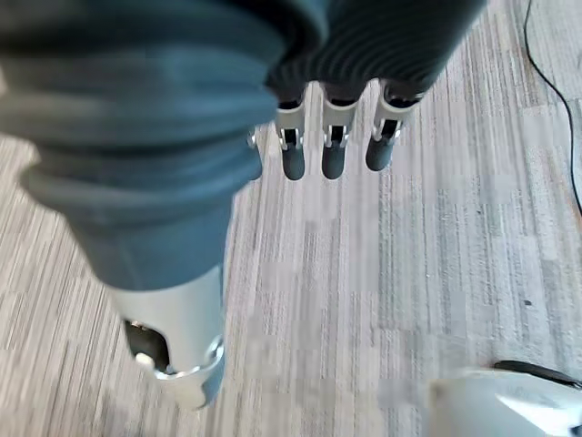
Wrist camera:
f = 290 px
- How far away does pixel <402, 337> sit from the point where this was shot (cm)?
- I'd estimate 56.4 centimeters.
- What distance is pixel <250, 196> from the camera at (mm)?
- About 858 millimeters.
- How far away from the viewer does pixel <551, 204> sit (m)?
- Estimated at 0.517 meters.
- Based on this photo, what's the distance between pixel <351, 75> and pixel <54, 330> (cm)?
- I'd say 158.1 centimeters.
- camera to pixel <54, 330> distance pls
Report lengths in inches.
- 48.0 inches.
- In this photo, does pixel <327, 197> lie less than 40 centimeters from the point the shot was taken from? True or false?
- False
